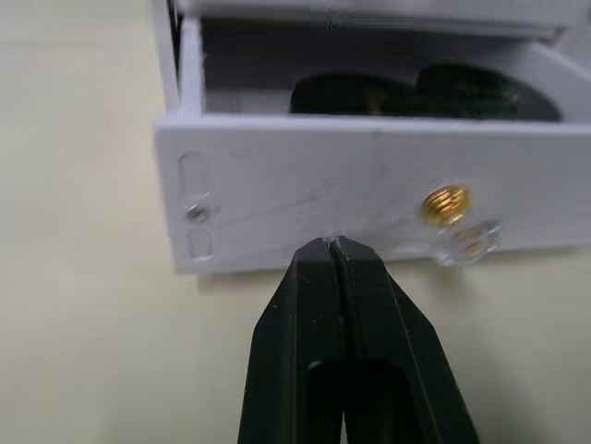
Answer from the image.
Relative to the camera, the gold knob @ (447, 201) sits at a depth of 93 mm.
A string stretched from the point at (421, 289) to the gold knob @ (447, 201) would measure 46 mm.
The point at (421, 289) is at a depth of 128 mm.
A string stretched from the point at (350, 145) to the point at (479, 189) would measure 39 mm.
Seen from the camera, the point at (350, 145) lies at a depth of 80 mm.
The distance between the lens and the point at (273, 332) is 63 mm.
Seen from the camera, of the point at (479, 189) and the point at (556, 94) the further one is the point at (556, 94).
